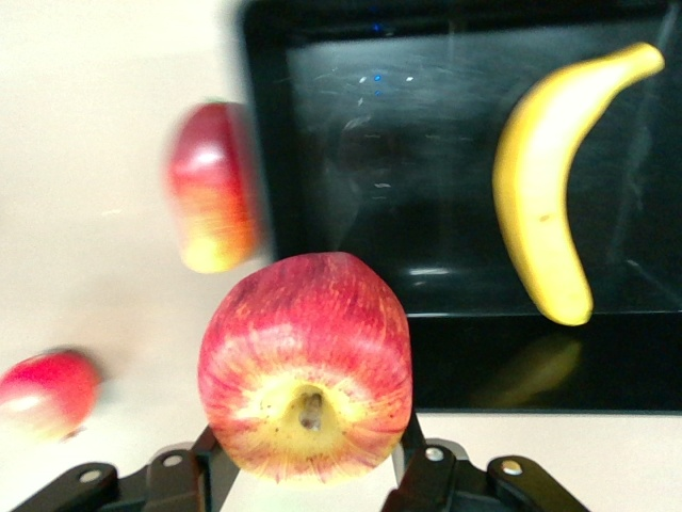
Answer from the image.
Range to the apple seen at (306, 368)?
112 millimeters.
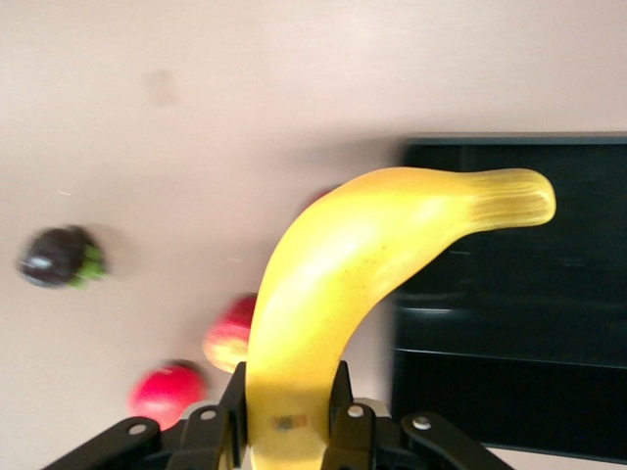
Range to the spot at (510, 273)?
343 millimeters.
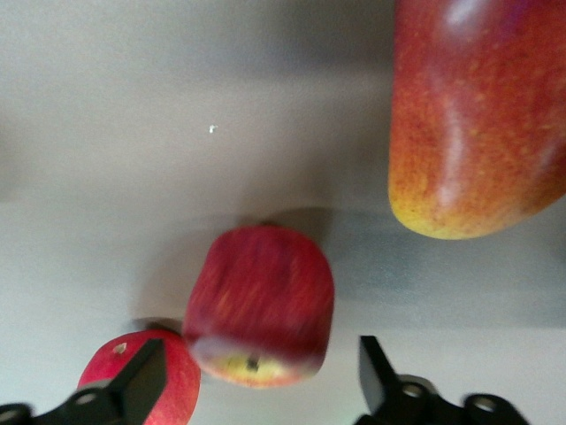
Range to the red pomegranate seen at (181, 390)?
223 millimeters.
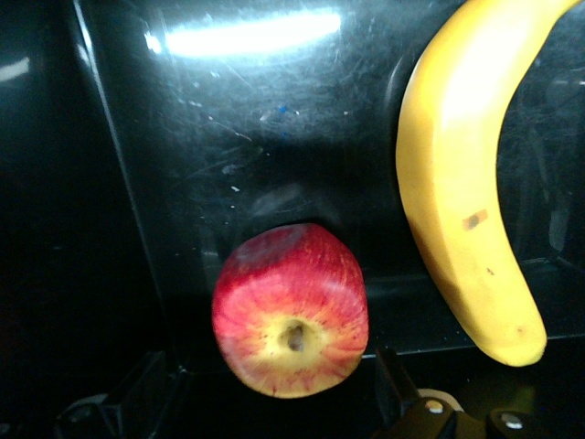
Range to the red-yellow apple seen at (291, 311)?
134 millimeters.
